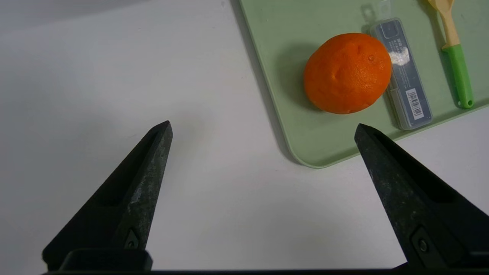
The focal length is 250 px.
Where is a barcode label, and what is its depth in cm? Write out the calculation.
Pixel: (416, 110)
Endpoints: (410, 89), (419, 118)
Size in the image = √((419 − 410)² + (118 − 89)²) = 30 px
True size ≈ 3.4 cm
Depth = focal length × true size ÷ size in the image = 250 × 3.4 ÷ 30 = 28.3 cm
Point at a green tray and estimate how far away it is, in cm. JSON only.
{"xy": [292, 25], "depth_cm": 27.0}
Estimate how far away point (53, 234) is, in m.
0.230
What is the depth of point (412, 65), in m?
0.273
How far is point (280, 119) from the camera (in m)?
0.261
